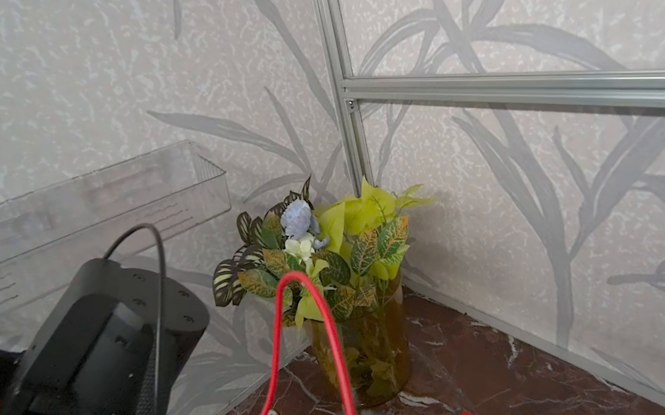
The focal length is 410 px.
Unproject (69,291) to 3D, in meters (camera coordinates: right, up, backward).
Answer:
(-0.137, -0.041, -0.224)

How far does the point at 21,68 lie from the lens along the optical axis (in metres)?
0.502

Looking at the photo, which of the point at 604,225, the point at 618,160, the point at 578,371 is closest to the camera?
the point at 618,160

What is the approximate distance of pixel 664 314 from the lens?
19.68 inches

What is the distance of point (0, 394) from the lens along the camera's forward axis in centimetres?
23.0

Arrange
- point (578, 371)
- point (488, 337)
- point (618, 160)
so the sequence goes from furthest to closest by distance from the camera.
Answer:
1. point (488, 337)
2. point (578, 371)
3. point (618, 160)

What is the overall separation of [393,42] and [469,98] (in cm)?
18.3

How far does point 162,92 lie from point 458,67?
43.0 centimetres

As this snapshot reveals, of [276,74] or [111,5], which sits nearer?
[111,5]

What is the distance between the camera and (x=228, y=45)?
0.643 meters

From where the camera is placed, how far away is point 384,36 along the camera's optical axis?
0.664m

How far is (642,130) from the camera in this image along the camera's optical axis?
43.6 cm

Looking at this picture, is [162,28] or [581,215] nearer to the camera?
[581,215]

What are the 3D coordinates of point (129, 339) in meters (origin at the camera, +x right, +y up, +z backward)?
(-0.101, -0.062, -0.214)

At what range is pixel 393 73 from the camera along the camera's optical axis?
683 millimetres

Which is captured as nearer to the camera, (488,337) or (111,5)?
(111,5)

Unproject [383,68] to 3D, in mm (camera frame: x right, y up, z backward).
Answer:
(89, 225, -695)

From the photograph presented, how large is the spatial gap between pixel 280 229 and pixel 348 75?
0.320m

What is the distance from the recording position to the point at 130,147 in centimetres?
59.0

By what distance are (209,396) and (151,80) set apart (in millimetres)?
500

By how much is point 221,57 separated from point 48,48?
0.709 feet

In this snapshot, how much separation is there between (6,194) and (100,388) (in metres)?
0.424

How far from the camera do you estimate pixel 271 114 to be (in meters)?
0.709
